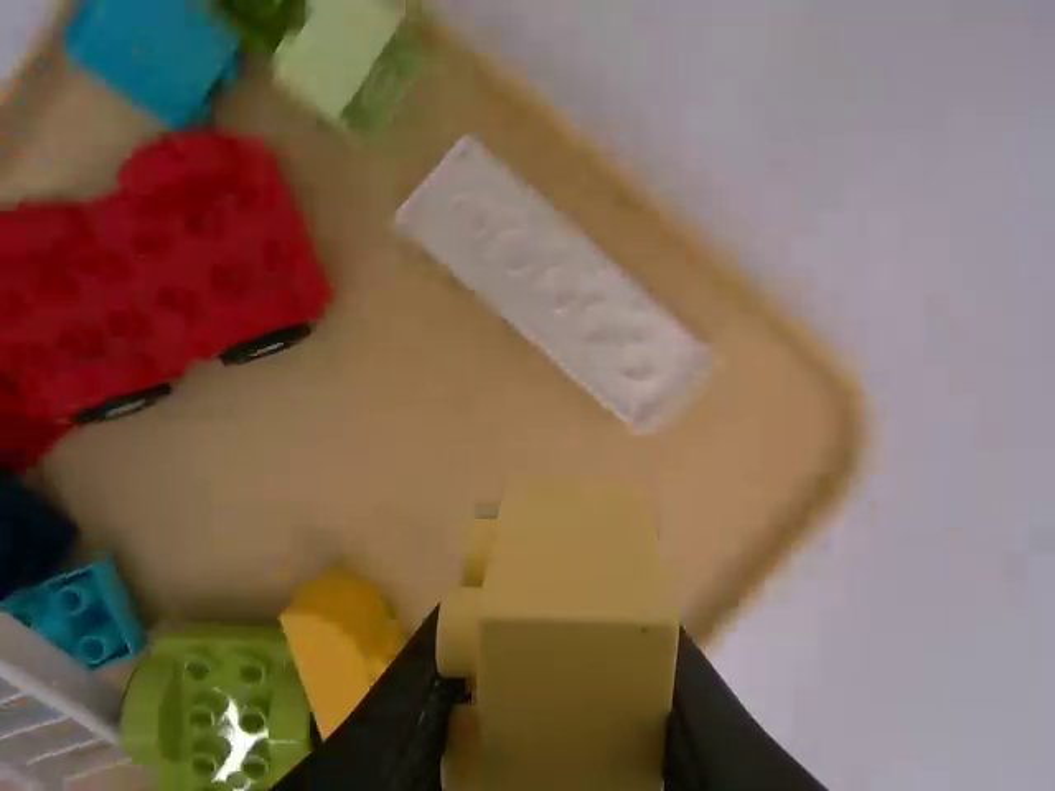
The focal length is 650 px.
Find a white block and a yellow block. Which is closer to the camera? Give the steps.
White block: at (551, 280), depth ≈ 19.0 cm
Yellow block: at (569, 633), depth ≈ 5.9 cm
Compare the depths: 5.9 < 19.0
Answer: yellow block
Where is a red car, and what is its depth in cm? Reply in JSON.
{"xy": [164, 262], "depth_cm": 18.1}
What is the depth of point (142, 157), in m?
0.171
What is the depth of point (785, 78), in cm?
18.7
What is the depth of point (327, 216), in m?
0.197
